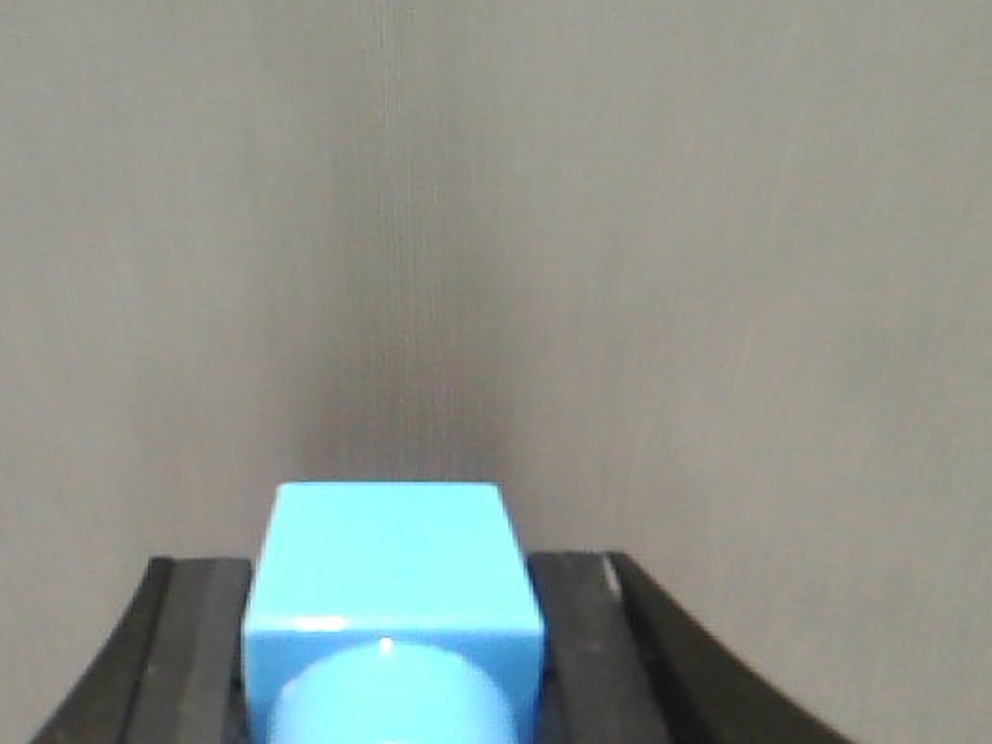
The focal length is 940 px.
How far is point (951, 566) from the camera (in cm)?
27.3
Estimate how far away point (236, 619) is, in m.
0.096
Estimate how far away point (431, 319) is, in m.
0.289
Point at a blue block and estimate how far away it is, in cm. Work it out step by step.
Position in the image: (395, 634)
Opposite edges: (245, 669), (539, 669)
Apparent span = 539 - 245 = 294 px
Real span ~ 2.7 cm
Distance from the camera = focal length * real span / apparent span = 940 * 2.7 / 294 = 8.6 cm
